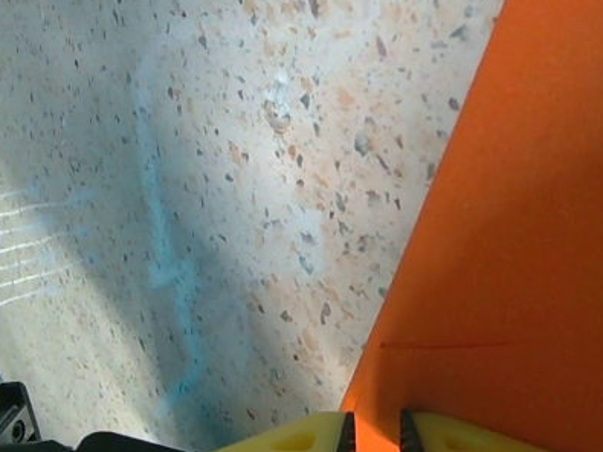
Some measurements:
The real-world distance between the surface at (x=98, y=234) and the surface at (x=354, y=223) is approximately 13.0 cm.
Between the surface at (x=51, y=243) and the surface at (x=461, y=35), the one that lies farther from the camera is the surface at (x=51, y=243).
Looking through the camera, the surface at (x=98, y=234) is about 20.1 cm away.
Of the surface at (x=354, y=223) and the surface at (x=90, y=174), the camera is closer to the surface at (x=354, y=223).
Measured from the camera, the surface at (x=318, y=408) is 11.8 cm away.
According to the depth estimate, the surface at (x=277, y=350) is 12.5 cm from the camera.
